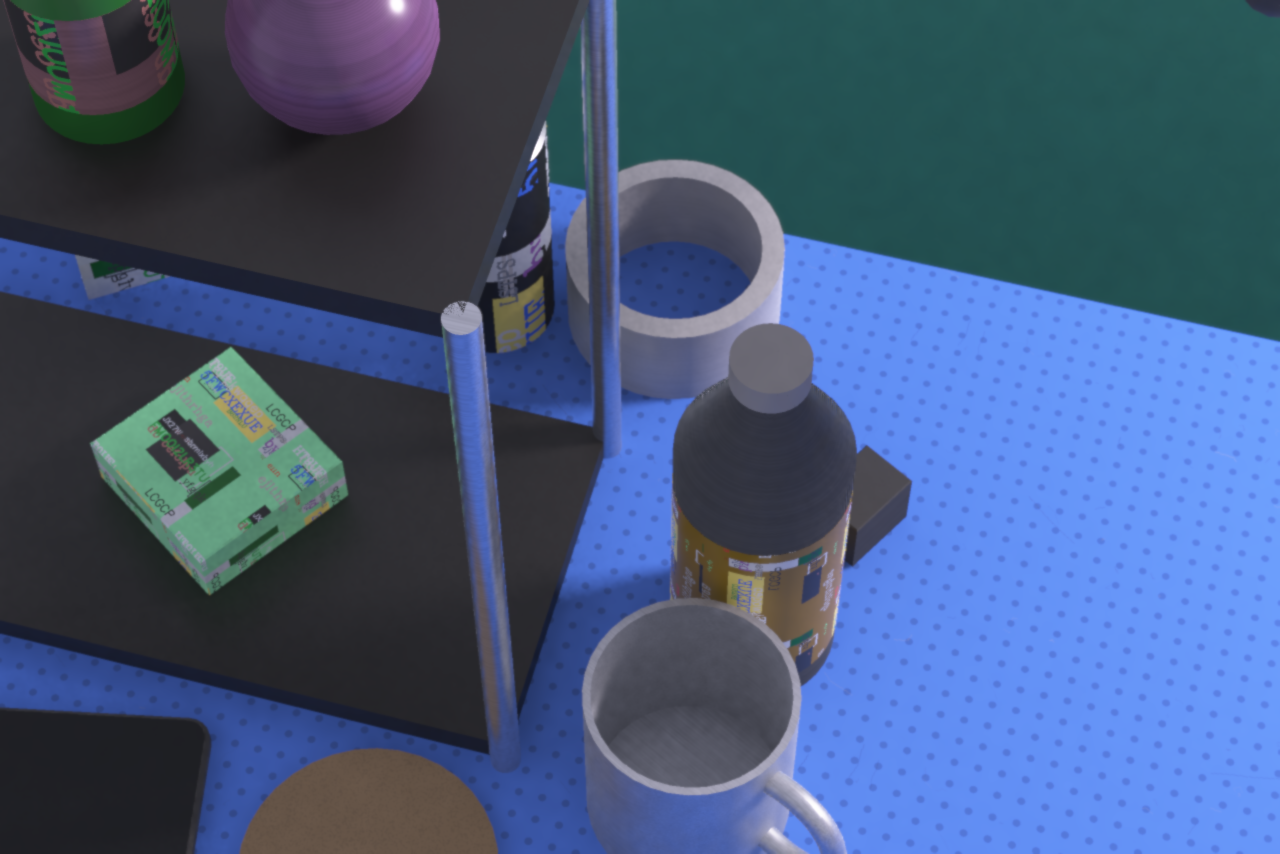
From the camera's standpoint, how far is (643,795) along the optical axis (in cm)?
99.6

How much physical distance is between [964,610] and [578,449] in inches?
6.99

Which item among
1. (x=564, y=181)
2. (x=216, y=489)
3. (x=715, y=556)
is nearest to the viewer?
(x=715, y=556)

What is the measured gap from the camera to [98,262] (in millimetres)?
1193

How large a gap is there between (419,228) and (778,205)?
958 millimetres

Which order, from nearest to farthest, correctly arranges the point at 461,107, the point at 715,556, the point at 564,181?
the point at 461,107, the point at 715,556, the point at 564,181

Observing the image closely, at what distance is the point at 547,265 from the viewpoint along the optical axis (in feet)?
3.819

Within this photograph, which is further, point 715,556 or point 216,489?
point 216,489

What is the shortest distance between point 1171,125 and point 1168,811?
639 millimetres

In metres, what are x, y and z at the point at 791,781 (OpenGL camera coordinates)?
(0.056, -0.132, -1.001)

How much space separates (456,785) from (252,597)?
0.390ft

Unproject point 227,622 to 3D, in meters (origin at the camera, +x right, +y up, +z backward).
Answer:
(-0.170, -0.080, -1.110)

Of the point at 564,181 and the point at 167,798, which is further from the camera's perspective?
the point at 564,181

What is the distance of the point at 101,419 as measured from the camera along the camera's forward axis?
3.816ft

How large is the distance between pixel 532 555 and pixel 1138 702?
25.7cm

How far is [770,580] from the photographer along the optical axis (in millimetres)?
1020

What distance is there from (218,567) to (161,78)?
0.305 meters

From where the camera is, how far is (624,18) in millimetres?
1667

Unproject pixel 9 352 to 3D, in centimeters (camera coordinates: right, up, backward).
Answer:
(-27.6, 3.3, -118.2)

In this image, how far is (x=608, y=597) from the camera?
3.713 feet

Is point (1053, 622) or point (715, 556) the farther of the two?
point (1053, 622)

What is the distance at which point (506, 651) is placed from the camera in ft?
3.293

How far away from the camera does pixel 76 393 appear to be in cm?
117.0
